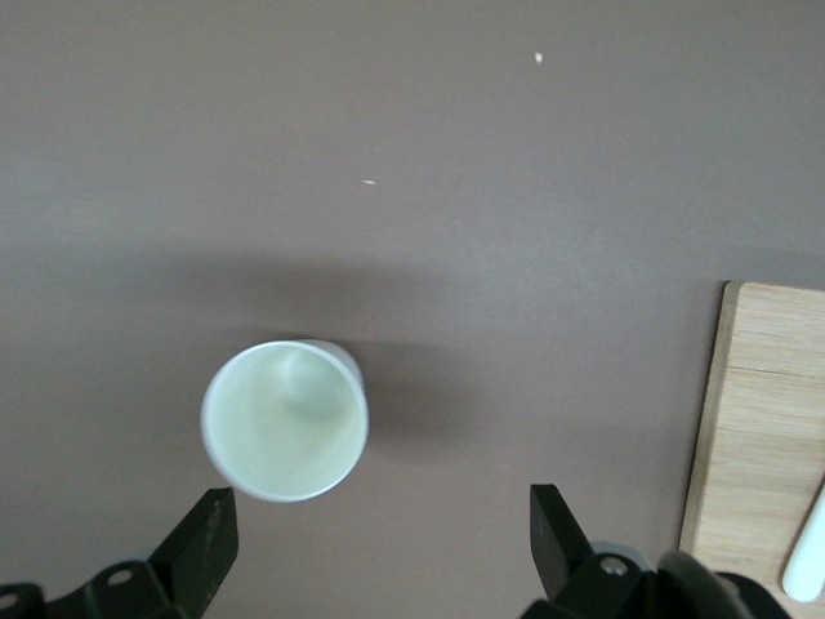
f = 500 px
gripper to the cup at x=285, y=418: go left or go right?
1: left
2: right
1
Identify whether the cutting board at x=757, y=476 is left or right of the gripper in the image.
1: left
2: right
2
How far is the cutting board at x=757, y=476 beyond where the jaws currently end, along the gripper axis?
1: 6.0 cm
2: 13.2 cm
2
